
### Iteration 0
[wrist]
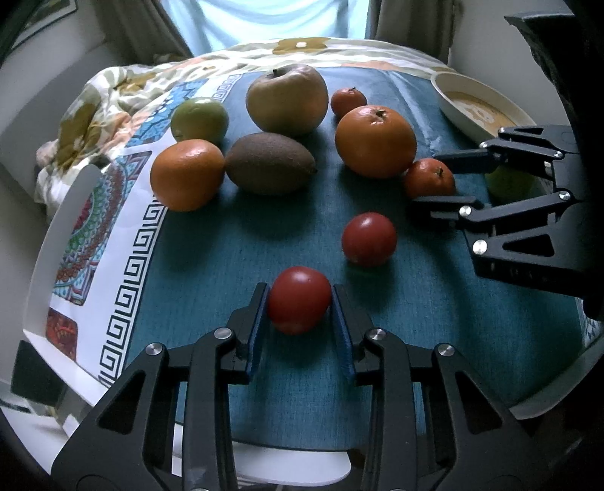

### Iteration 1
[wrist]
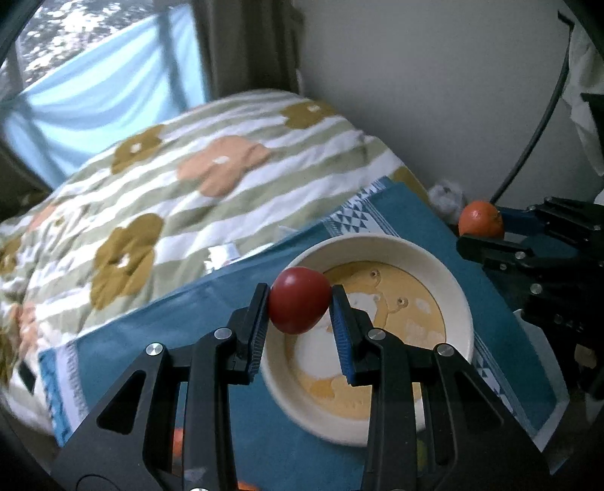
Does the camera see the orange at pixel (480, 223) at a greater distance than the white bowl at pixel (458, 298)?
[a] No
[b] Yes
[a] No
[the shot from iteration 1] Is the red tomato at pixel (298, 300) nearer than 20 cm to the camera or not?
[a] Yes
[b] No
[a] Yes
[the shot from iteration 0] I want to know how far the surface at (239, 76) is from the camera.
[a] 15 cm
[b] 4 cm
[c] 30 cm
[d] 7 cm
[c] 30 cm
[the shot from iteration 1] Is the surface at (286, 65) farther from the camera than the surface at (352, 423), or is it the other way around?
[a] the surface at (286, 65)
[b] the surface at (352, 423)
[a] the surface at (286, 65)
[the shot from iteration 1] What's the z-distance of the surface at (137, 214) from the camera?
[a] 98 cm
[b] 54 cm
[b] 54 cm
